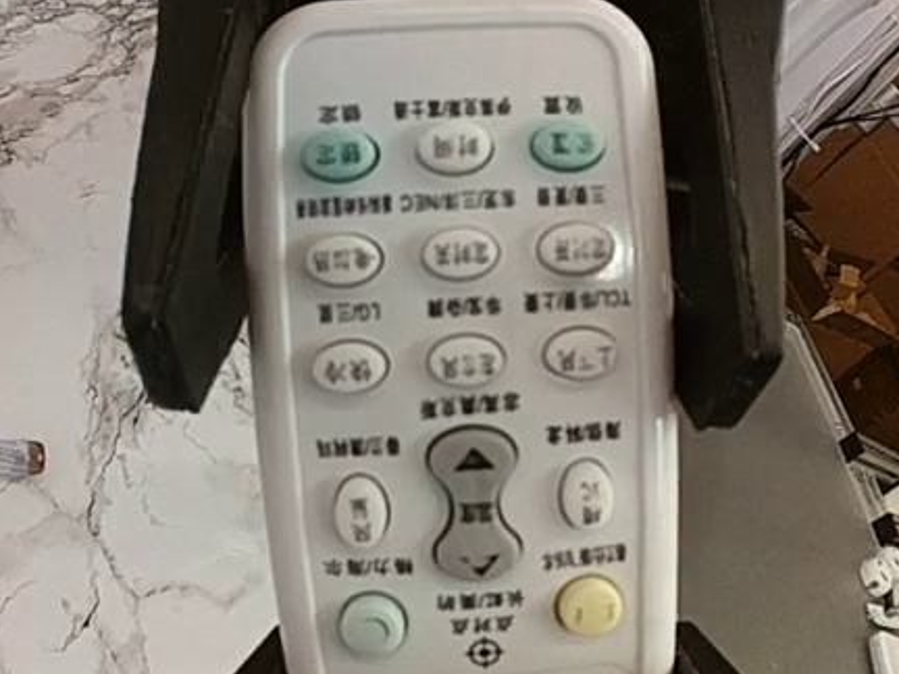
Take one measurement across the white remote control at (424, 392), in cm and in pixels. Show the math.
Actual size ≈ 4.6 cm
Endpoints: (257, 399), (671, 382)
Size in pixels = √((671 − 257)² + (399 − 382)²) = 414 px
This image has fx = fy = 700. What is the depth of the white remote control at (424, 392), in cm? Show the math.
Distance = focal length × actual size / size in pixels = 700 × 4.6 / 414 = 7.8 cm
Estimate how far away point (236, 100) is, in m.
0.072
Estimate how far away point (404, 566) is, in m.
0.073
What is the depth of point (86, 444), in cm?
25.3
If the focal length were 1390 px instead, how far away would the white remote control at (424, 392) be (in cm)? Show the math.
Distance = focal length × actual size / size in pixels = 1390 × 4.6 / 414 = 15.4 cm
